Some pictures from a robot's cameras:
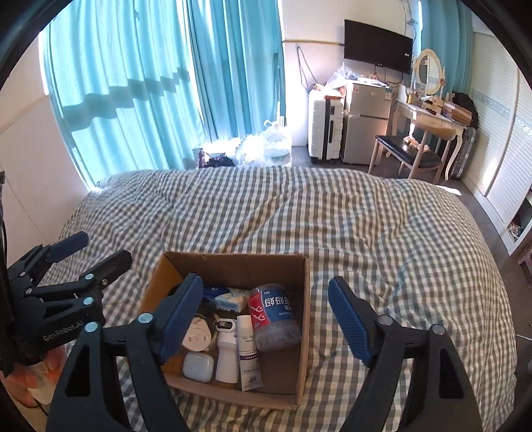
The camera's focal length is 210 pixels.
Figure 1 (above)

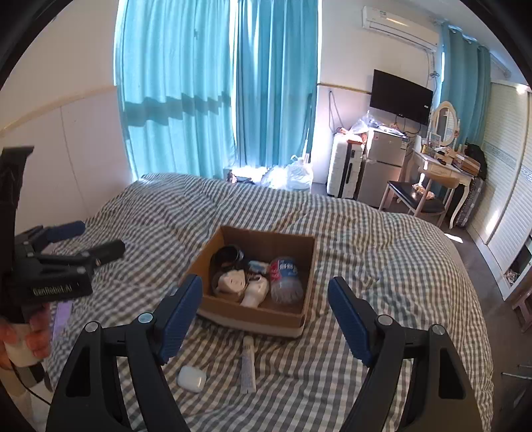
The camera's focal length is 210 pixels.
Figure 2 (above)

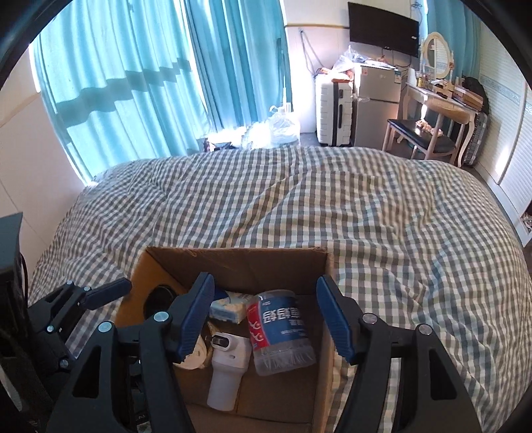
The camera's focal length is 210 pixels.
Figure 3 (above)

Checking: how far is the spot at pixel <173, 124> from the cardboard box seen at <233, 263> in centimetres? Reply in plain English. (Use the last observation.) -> Straight line: 156.4 centimeters.
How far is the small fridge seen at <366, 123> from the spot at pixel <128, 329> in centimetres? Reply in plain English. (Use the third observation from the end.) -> ~192.9 centimeters
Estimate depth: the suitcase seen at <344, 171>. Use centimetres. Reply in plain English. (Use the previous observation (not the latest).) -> Close to 181.5 centimeters.
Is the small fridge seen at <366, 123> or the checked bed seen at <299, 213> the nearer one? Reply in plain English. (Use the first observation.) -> The checked bed, I think.
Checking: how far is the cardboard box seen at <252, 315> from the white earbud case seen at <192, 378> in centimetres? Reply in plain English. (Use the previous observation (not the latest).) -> Around 16.8 centimeters.
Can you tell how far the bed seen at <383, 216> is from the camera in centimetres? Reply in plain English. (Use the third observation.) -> Maybe 30.8 centimeters.
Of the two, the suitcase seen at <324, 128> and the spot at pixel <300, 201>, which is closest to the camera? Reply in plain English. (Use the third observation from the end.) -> The spot at pixel <300, 201> is closest.
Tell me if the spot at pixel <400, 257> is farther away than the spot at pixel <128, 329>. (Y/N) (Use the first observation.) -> Y
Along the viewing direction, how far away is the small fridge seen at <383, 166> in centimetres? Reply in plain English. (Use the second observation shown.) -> It's roughly 168.9 centimeters from the lens.
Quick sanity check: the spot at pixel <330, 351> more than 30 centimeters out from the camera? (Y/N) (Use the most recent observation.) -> N
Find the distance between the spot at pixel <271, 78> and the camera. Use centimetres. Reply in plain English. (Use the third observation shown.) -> Roughly 167.8 centimeters.
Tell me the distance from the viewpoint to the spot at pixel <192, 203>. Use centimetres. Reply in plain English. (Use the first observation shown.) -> The depth is 49.6 centimeters.
